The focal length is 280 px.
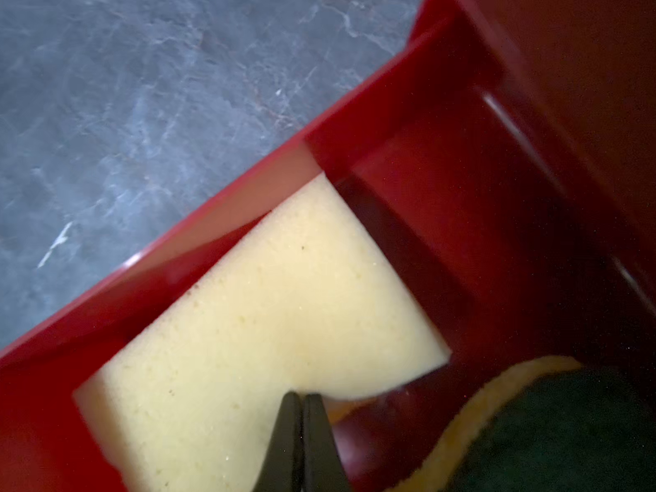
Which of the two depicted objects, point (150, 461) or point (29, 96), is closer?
point (150, 461)

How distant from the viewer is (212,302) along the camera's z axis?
0.314 feet

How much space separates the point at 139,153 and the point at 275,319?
10.8cm

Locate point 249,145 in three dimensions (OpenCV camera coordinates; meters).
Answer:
(-0.038, -0.045, 0.130)

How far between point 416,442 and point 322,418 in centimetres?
6.2

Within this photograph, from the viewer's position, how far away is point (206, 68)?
13.3 centimetres

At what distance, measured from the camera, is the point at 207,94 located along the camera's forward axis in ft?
0.43

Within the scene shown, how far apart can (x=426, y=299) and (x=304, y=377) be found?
60 millimetres

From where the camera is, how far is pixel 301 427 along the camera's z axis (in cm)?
8.0

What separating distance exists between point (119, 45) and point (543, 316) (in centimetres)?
23.1

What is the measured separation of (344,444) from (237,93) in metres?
0.16

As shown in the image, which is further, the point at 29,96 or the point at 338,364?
the point at 29,96

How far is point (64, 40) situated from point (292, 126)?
13.3cm

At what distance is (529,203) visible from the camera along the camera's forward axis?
0.405ft

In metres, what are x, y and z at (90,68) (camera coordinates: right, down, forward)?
(-0.125, -0.087, 0.133)

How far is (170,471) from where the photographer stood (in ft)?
0.30

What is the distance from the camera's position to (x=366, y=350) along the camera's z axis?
9.2 cm

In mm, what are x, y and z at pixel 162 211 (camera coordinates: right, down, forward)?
(-81, -16, 128)

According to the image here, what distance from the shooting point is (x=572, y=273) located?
0.12 meters

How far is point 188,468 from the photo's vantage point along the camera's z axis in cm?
9.2
